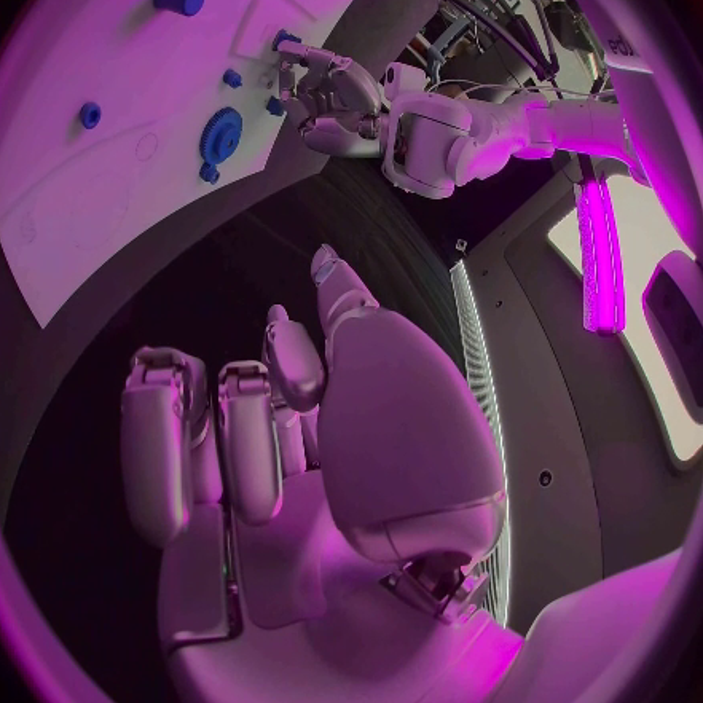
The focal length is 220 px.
* **camera-to-spot at pixel column 463, row 255 distance:** 2.67 m.
* **the spot at pixel column 259, row 139 to the spot at pixel column 463, row 255 dist:** 3.06 m.
* **range to the spot at pixel column 259, row 139:** 0.25 m.
* **the spot at pixel column 493, row 271 observed depth:** 2.06 m.
* **the spot at pixel column 219, row 180 distance from the spot at pixel column 228, row 133:** 0.09 m.
* **the spot at pixel column 483, row 351 vs the spot at pixel column 219, row 180 nearer:** The spot at pixel column 219, row 180.
* **the spot at pixel column 483, row 351 distance from the spot at pixel column 493, row 271:** 0.92 m.
